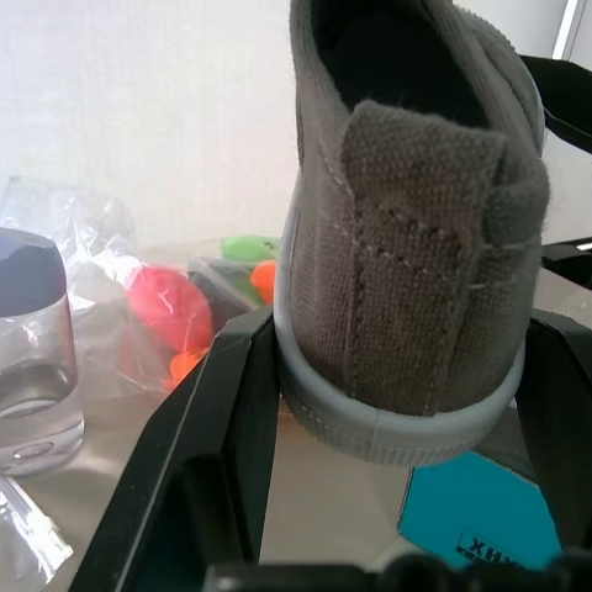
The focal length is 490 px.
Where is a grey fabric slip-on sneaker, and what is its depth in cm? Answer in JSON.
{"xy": [410, 259], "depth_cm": 6.2}
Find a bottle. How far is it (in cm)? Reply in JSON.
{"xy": [15, 440], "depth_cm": 30.0}
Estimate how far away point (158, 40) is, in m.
0.477
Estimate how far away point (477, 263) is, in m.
0.062
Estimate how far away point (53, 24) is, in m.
0.413
